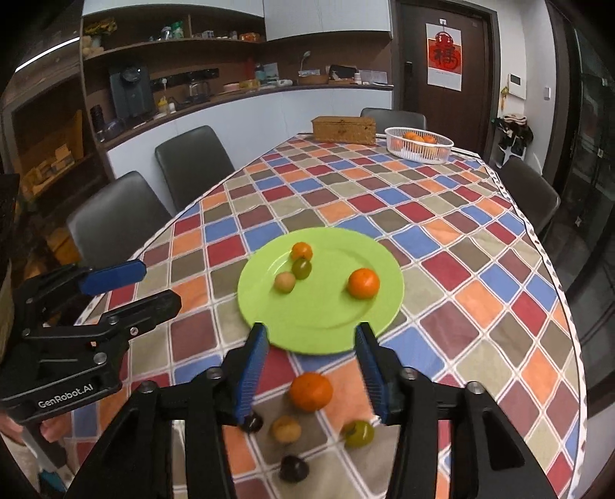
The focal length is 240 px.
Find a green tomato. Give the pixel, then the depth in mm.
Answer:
(358,433), 165 mm

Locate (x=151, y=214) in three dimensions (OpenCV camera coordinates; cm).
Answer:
(-59.4, -18.6, 72.2)

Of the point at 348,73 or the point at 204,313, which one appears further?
the point at 348,73

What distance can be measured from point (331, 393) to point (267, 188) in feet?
1.655

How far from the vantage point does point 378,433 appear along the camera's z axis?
0.589 ft

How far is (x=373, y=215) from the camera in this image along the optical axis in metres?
0.443

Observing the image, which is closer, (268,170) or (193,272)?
(193,272)

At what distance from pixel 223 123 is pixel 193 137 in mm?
306

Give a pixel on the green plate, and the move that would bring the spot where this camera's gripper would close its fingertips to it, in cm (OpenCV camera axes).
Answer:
[319,319], offset (0.9, 2.9, 15.1)

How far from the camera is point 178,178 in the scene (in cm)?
88.5

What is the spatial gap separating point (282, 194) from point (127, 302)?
0.404 meters

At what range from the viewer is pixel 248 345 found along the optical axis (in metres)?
0.097

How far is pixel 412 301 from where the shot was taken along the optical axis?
291 millimetres

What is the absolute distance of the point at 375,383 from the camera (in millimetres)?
80

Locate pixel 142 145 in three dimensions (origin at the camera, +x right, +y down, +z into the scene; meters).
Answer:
(-0.725, -0.512, 0.728)

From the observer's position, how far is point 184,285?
1.127 feet

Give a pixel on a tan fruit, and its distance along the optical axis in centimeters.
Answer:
(286,429), 17.3 centimeters

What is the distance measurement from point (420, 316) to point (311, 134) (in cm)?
100.6

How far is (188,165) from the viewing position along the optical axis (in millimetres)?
917
